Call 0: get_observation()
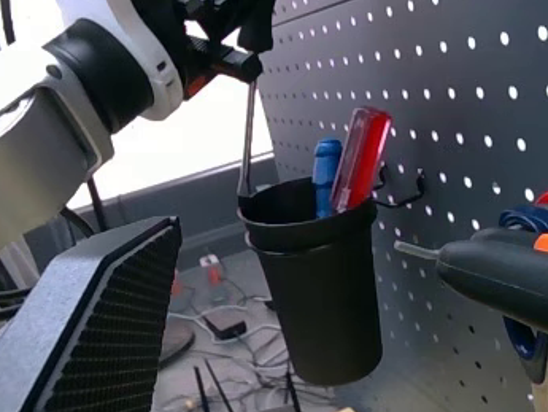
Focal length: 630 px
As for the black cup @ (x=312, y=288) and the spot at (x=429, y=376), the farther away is the spot at (x=429, y=376).
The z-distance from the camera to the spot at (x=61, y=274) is 8 cm.
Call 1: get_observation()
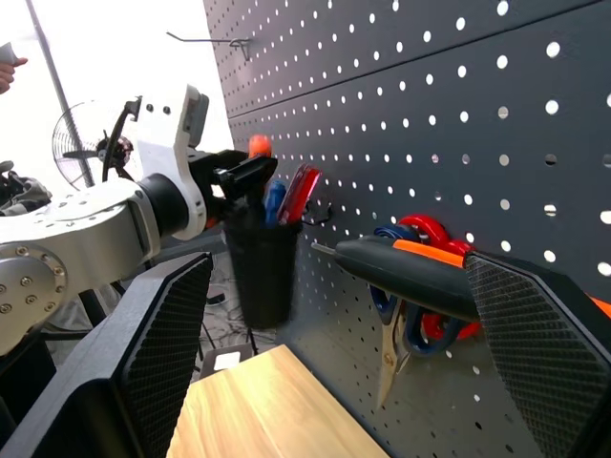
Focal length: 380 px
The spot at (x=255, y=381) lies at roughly 57 cm from the camera.
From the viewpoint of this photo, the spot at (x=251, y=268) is 35 cm away.
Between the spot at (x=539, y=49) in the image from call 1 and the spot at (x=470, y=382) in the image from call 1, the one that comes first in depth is the spot at (x=539, y=49) in the image from call 1.
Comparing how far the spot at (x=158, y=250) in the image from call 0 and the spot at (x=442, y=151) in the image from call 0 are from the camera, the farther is the spot at (x=442, y=151) in the image from call 0.
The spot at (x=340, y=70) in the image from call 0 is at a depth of 43 cm.
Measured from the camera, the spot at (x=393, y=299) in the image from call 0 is 46 cm away.
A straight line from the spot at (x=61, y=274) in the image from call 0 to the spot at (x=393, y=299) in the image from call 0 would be 40 cm long.
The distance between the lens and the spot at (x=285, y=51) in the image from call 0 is 53 cm.
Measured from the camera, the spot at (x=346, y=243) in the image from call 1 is 16 cm away.
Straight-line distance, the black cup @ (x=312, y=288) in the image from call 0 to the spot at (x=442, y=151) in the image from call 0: 10 cm.
